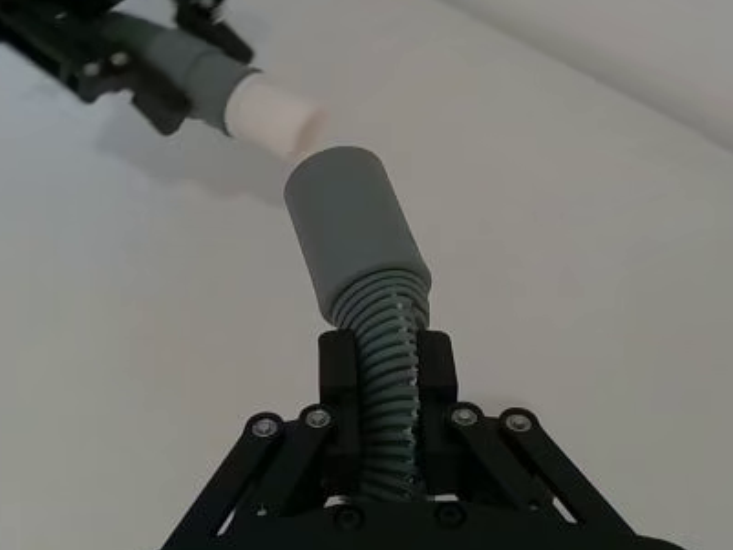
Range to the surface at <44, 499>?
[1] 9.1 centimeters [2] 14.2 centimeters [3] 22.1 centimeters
[3] 22.1 centimeters

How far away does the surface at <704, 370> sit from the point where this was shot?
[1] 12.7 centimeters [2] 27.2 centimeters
[2] 27.2 centimeters

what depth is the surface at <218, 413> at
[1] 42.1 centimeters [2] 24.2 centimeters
[2] 24.2 centimeters

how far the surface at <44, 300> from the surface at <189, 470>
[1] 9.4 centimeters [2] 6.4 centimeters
[1] 9.4 centimeters

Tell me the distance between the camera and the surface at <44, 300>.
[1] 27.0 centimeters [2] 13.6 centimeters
[1] 27.0 centimeters

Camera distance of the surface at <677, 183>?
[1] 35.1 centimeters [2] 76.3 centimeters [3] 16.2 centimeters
[1] 35.1 centimeters

